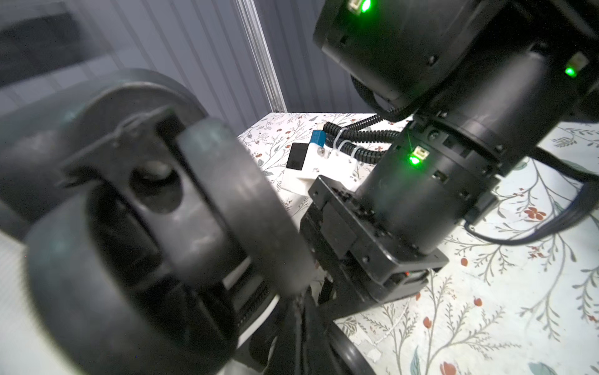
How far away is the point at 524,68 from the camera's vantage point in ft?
0.293

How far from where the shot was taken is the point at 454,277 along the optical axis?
203 millimetres

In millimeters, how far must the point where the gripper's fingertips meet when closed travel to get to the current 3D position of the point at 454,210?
89

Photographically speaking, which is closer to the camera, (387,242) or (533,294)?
(387,242)

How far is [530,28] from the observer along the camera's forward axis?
0.291 feet

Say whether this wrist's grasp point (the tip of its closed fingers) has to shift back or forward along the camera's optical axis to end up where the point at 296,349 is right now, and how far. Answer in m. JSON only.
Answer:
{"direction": "back", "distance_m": 0.029}

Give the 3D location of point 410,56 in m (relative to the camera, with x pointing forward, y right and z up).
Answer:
(0.088, 0.046, 0.051)

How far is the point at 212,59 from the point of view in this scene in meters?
0.587

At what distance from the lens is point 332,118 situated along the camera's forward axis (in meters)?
0.542

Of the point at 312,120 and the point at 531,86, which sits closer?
the point at 531,86

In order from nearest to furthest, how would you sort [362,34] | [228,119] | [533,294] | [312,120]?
1. [362,34]
2. [533,294]
3. [312,120]
4. [228,119]

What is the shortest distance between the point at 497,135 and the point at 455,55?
3.9 cm

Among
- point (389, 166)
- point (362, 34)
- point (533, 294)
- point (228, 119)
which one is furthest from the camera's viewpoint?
point (228, 119)

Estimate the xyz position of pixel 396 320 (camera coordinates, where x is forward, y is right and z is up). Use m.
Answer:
(0.192, 0.088, -0.113)

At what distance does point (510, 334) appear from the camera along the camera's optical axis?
16.4cm

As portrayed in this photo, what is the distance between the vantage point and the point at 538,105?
9.0 cm

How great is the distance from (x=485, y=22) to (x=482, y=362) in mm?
208

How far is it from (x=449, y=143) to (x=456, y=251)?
6.65 inches

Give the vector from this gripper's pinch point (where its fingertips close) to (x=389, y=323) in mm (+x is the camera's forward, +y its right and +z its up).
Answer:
(97, 83, -64)

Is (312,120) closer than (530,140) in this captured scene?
No

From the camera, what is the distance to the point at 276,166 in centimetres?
44.6

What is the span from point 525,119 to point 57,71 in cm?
64.5

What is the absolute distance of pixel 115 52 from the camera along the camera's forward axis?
0.439 meters

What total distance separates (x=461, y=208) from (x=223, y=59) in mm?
688

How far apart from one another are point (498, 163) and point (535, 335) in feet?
0.518

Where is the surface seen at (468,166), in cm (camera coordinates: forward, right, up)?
(9.9, 8.0, 1.0)

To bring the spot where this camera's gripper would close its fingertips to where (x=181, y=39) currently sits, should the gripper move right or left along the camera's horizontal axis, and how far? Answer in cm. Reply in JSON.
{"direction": "left", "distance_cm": 29.4}
